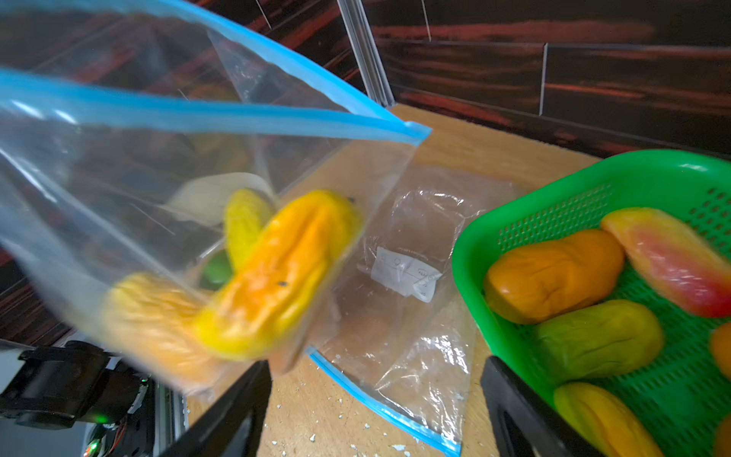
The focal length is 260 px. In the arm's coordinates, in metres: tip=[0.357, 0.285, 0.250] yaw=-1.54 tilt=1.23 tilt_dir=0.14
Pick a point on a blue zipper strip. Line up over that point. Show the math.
Blue zipper strip: at (397, 419)
Going straight down, the gripper lands at: (445, 443)
Gap right in the image ≈ -0.048 m
Gap up in the image ≈ 0.020 m
Image right, in the arm's axes = (cos(yaw), sin(yaw)) = (cos(-1.54), sin(-1.54)) = (0.031, -1.000)
Image up, in the arm's axes = (-sin(yaw), cos(yaw)) = (1.000, 0.031)
Move = gap right · image right + gap up · image up = -0.048 · (0.031, -1.000) + 0.020 · (1.000, 0.031) = (0.019, 0.049) m
New position = tip + move = (0.357, 0.285) + (0.019, 0.049) = (0.376, 0.334) m
Distance to move = √(0.019² + 0.049²) = 0.053 m
Already lined up (within 0.02 m)? 0.053 ≥ 0.02, so no
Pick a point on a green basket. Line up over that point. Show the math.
Green basket: at (666, 400)
Going straight down, the gripper lands at: (445, 443)
Gap right in the image ≈ 0.194 m
Gap up in the image ≈ 0.021 m
Image right, in the arm's axes = (cos(yaw), sin(yaw)) = (cos(-1.54), sin(-1.54)) = (0.031, -1.000)
Image up, in the arm's axes = (-sin(yaw), cos(yaw)) = (1.000, 0.031)
Move = gap right · image right + gap up · image up = 0.194 · (0.031, -1.000) + 0.021 · (1.000, 0.031) = (0.027, -0.193) m
New position = tip + move = (0.357, 0.285) + (0.027, -0.193) = (0.384, 0.092) m
Distance to move = √(0.027² + (-0.193)²) = 0.195 m
Already lined up (within 0.02 m)? 0.195 ≥ 0.02, so no
